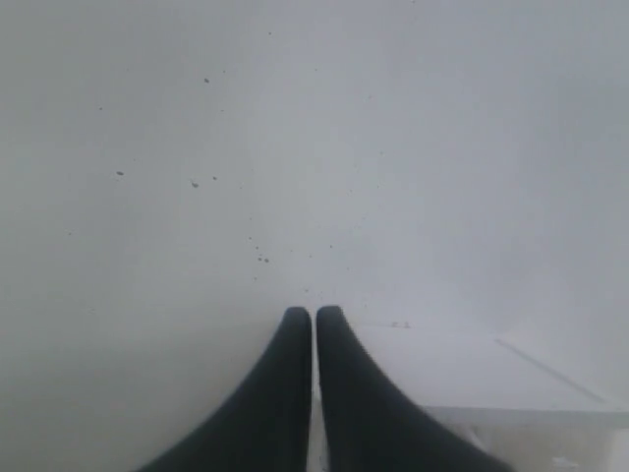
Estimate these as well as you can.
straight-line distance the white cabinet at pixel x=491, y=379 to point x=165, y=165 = 449 mm.
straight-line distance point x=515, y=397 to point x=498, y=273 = 208 mm.
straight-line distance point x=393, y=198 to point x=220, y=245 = 232 mm.
